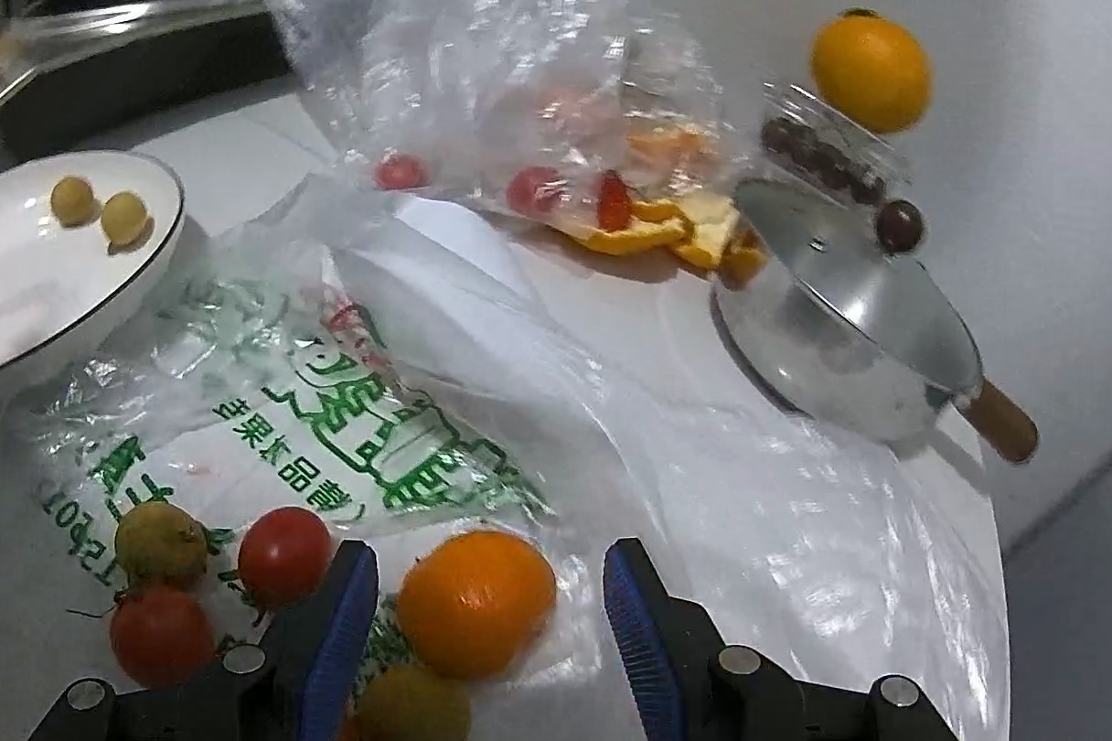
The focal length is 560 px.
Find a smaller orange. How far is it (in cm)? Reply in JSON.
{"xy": [475, 604], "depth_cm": 12.2}
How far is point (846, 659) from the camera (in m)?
0.16
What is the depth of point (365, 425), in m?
0.19
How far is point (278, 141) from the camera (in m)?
0.32
